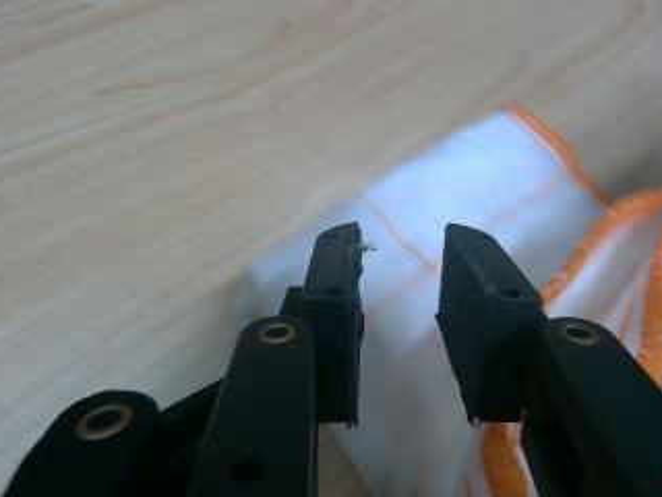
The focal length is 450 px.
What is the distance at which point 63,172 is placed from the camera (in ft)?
0.571

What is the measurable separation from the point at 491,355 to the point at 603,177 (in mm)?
168

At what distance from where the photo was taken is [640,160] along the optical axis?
0.685ft

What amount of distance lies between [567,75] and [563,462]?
0.236 meters

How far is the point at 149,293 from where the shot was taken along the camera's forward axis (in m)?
0.153

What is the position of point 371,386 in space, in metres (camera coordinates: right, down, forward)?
(0.012, 0.041, 0.132)

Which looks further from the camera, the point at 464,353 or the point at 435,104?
the point at 435,104

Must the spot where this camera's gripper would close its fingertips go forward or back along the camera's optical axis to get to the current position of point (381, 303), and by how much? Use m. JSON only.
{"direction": "forward", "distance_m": 0.029}

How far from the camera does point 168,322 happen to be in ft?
0.486

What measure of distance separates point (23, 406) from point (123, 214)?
0.068 m

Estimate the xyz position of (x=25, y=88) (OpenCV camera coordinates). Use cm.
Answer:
(-12.7, -6.7, 19.4)

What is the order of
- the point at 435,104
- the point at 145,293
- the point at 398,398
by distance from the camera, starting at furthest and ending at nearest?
the point at 435,104
the point at 145,293
the point at 398,398

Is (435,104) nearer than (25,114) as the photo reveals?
No

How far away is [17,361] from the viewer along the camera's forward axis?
0.455ft

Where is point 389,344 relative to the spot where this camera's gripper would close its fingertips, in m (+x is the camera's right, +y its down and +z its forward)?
(0.001, 0.022, 0.024)

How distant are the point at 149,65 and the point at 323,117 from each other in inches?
3.25

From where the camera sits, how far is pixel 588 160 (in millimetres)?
205

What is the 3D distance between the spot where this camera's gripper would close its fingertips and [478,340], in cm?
3.8

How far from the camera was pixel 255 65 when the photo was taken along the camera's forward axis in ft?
0.706

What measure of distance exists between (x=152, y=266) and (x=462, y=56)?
7.36 inches

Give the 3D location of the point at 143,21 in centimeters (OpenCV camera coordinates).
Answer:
(-9.1, -11.0, 22.3)

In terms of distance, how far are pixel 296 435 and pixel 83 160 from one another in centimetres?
16.4

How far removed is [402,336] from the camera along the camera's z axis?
0.138 metres

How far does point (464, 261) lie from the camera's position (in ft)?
0.282

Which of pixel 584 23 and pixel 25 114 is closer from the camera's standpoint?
pixel 25 114

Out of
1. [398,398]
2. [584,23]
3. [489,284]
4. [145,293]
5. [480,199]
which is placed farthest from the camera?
[584,23]

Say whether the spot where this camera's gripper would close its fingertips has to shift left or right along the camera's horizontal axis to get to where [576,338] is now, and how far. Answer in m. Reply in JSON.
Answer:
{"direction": "right", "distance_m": 0.021}
